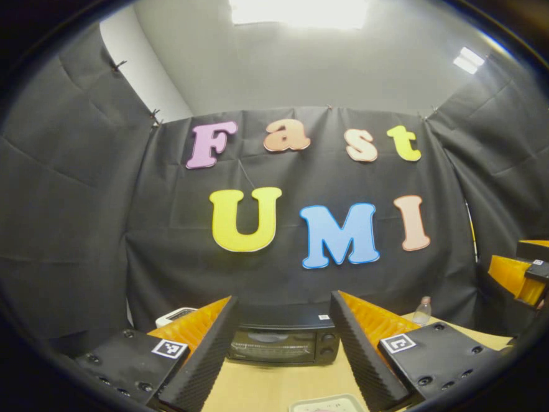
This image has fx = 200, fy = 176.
**Question:** what depth is the surface at (244, 97) at
[A] 4.01 meters
[B] 6.83 meters
[C] 2.36 meters
**Answer:** C

**Question:** How much is the distance from the surface at (235, 264) to the surface at (397, 157)?
[A] 1.12 meters
[B] 2.45 meters
**Answer:** A

**Question:** Which of the surface at (312, 328) and the surface at (249, 99) is at the front, depth-wise?
[A] the surface at (312, 328)
[B] the surface at (249, 99)
**Answer:** A

**Question:** What is the depth value of the surface at (235, 264)?
[A] 0.45 meters
[B] 1.65 meters
[C] 0.24 meters
[D] 0.86 meters
**Answer:** D

**Question:** Less than 4.3 meters from the camera: is that where the surface at (310, 88) is?
[A] No
[B] Yes
**Answer:** B

